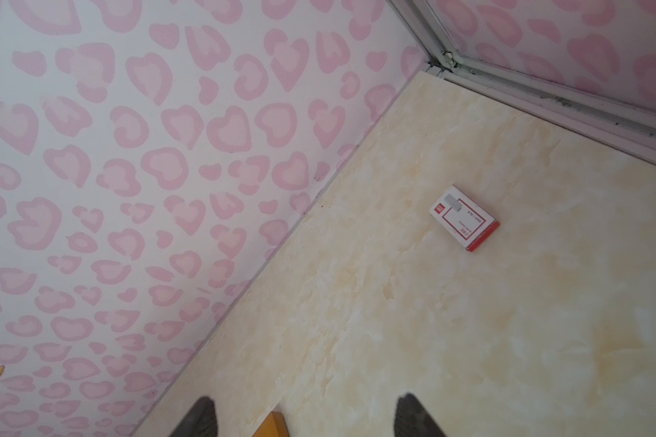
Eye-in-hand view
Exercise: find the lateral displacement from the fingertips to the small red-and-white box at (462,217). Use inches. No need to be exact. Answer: right by 7
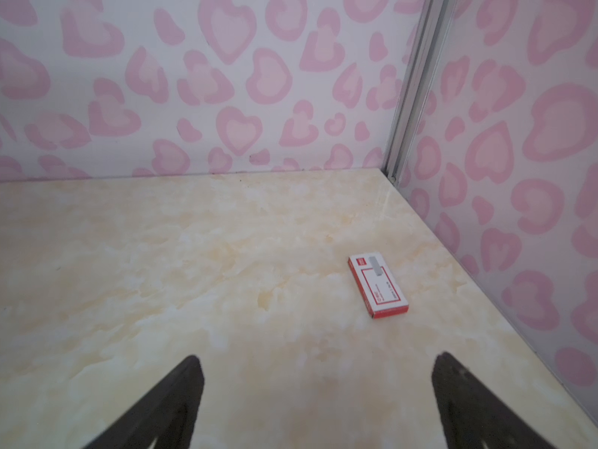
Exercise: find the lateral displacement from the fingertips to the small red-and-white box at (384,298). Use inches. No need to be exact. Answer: right by 3
